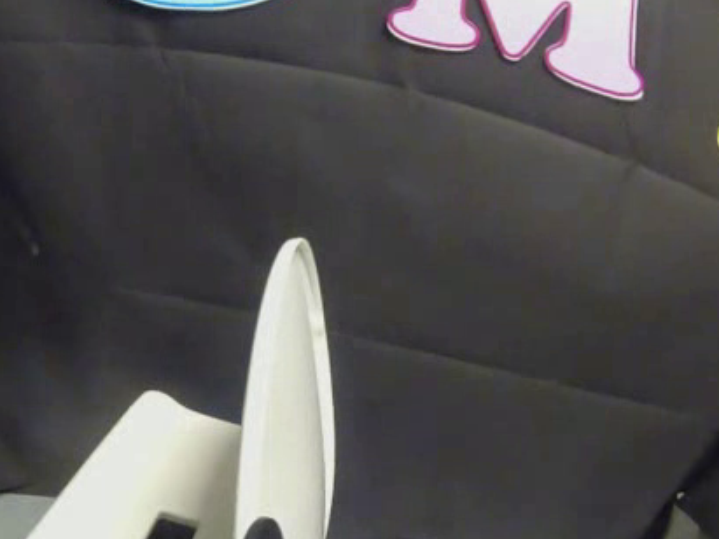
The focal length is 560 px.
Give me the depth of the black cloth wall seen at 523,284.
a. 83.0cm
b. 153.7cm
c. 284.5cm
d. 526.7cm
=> a. 83.0cm
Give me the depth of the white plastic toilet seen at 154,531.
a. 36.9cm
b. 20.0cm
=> a. 36.9cm
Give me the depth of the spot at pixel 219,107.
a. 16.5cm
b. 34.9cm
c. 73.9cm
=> c. 73.9cm
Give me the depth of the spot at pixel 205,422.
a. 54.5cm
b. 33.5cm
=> a. 54.5cm
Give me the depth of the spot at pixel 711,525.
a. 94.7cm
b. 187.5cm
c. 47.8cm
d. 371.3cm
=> a. 94.7cm
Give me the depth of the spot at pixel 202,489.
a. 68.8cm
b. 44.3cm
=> b. 44.3cm
